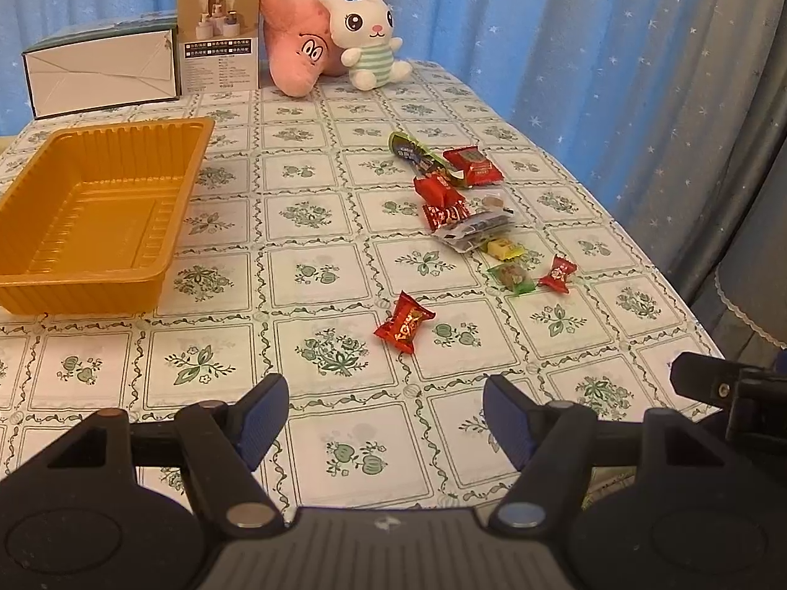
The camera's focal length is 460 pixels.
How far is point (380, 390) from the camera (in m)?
0.325
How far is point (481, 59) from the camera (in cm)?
98.7
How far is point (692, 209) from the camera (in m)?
1.111
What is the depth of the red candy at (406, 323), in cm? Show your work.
True size ≈ 3.8 cm
Opposite edges: (392, 344), (419, 305)
Size in the image = sqrt((419 - 392)^2 + (344 - 305)^2) = 47 px
Depth = focal length * true size / size in the image = 460 * 3.8 / 47 = 37.2 cm
